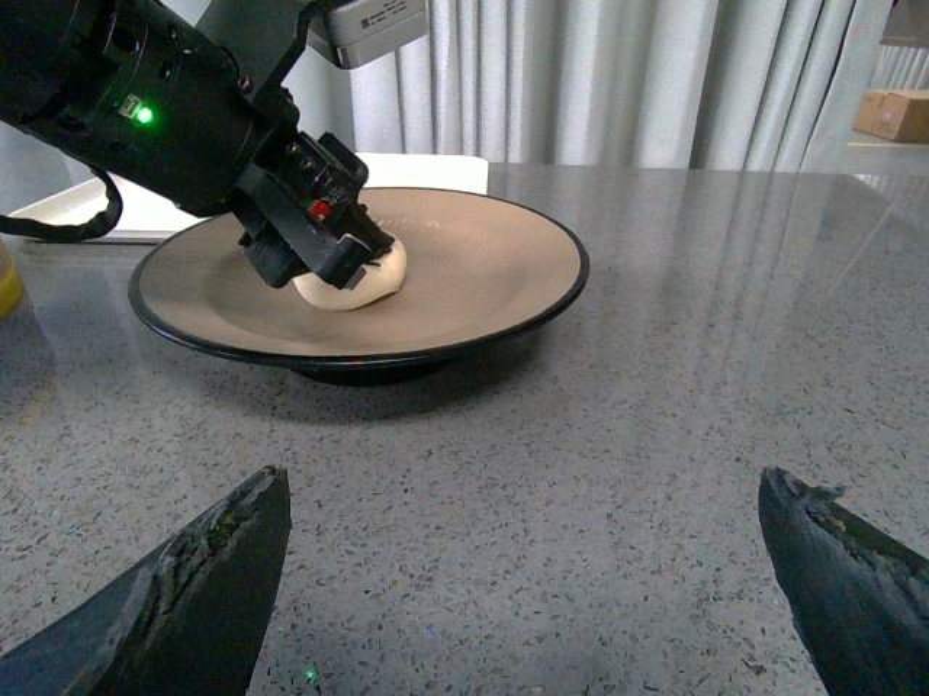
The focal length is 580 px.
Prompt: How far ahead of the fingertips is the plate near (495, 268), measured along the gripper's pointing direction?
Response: 23.6 centimeters

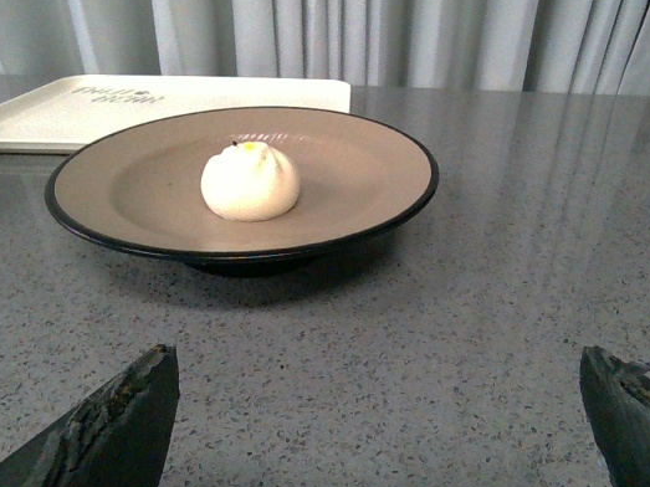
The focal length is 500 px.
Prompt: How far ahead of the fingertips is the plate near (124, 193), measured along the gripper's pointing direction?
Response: 20.3 centimeters

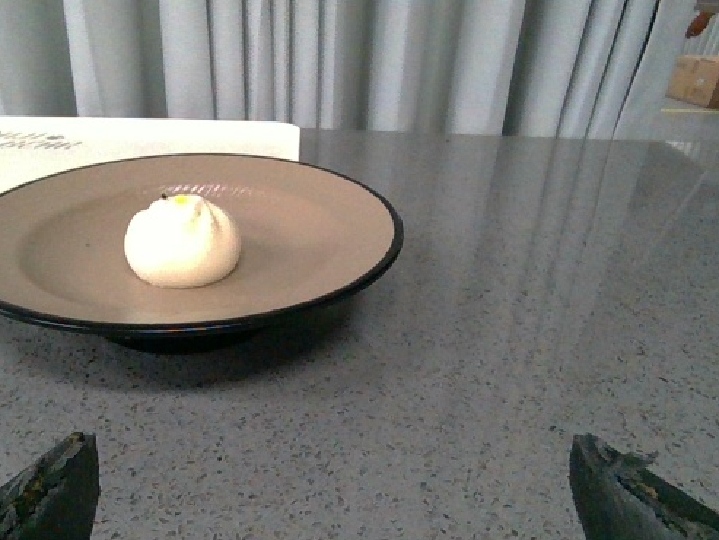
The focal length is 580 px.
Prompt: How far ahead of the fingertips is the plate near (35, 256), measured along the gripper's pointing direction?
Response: 20.2 centimeters

